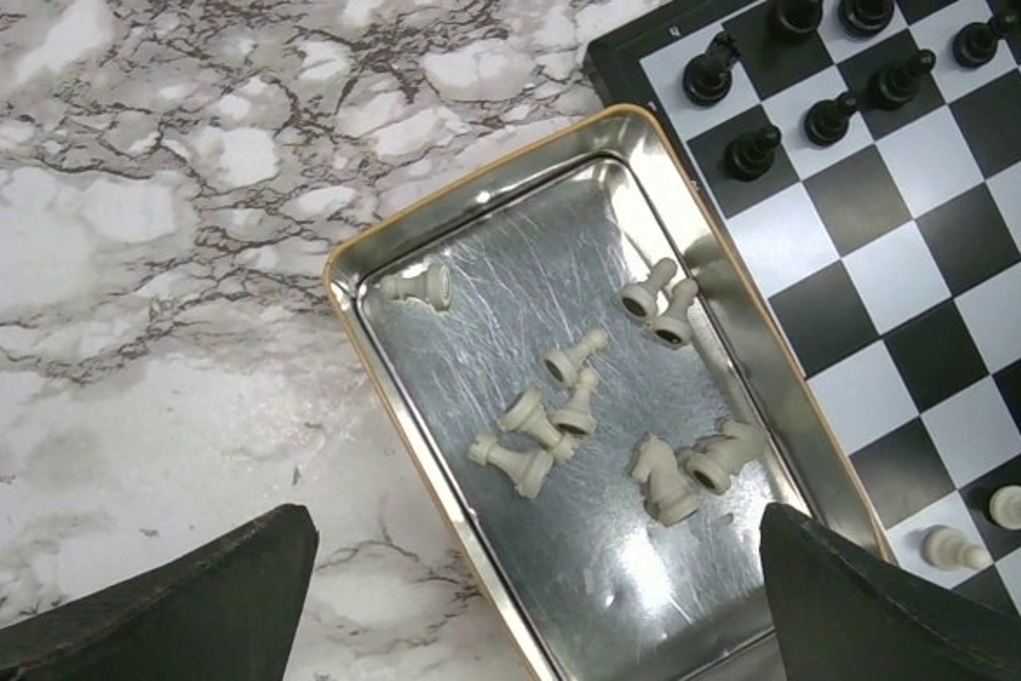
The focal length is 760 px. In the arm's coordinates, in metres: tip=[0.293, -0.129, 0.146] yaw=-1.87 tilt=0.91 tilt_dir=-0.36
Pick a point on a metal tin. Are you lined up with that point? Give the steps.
Metal tin: at (645, 634)
Going straight down, the gripper lands at: (523, 492)
Gap right in the image ~ 0.045 m
Gap up in the image ~ -0.055 m
Image right, in the arm's axes = (cos(yaw), sin(yaw)) = (cos(-1.87), sin(-1.87)) = (-0.295, -0.956)
Image up, in the arm's axes = (-sin(yaw), cos(yaw)) = (0.956, -0.295)
Move = gap right * image right + gap up * image up = 0.045 * (-0.295, -0.956) + (-0.055) * (0.956, -0.295) = (-0.066, -0.027) m
Target = tip + move = (0.293, -0.129) + (-0.066, -0.027) = (0.227, -0.156) m
Distance to move = sqrt((-0.066)**2 + (-0.027)**2) = 0.071 m
Lined up (within 0.02 m)? 0.071 >= 0.02, so no
